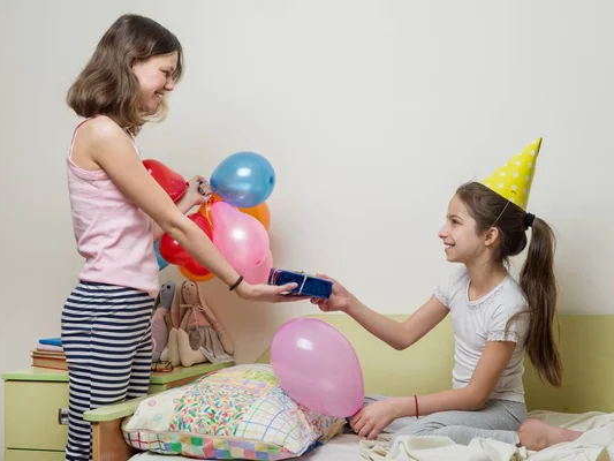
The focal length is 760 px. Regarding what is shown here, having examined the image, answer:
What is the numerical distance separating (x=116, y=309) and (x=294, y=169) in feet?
2.99

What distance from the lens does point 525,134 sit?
2177 mm

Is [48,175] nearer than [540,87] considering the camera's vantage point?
No

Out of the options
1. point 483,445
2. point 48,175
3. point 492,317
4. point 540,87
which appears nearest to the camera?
point 483,445

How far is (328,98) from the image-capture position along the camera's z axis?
2.36 m

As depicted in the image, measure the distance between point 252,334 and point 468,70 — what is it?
3.40 ft

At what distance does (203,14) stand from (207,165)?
1.65 ft

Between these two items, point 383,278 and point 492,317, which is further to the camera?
point 383,278

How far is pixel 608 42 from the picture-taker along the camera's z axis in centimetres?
212

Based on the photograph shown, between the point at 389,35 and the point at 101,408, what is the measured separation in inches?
54.3

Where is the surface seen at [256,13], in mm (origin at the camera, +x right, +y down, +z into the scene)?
(-164, -701, 2453)

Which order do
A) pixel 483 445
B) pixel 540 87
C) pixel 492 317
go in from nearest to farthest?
pixel 483 445 → pixel 492 317 → pixel 540 87

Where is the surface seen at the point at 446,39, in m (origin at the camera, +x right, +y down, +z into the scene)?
(0.41, -0.56, 2.25)

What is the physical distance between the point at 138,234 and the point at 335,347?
508 millimetres

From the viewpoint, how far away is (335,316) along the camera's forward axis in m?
2.33

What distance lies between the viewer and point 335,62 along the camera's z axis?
236 cm

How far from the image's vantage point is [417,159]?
89.5 inches

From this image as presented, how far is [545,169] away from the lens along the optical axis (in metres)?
2.16

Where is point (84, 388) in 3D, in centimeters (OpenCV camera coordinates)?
(-48, 34, 165)

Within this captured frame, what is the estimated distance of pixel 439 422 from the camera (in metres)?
1.68

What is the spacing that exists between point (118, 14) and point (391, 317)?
4.55ft

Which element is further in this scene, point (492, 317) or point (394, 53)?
point (394, 53)

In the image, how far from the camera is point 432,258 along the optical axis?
2251 mm
